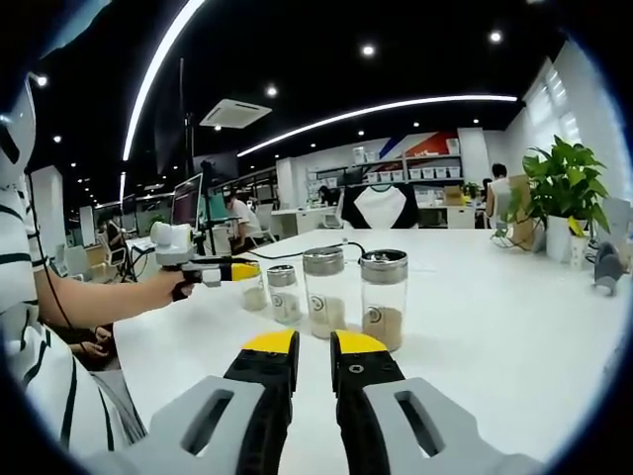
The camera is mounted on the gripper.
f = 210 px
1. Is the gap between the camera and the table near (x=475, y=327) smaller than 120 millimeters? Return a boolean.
False
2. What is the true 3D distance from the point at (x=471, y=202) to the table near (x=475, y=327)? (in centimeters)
That's roughly 277.5 centimeters.
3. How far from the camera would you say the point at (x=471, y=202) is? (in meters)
Somewhere near 2.180 meters.
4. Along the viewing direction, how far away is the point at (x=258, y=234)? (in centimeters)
I'd say 260.7 centimeters.
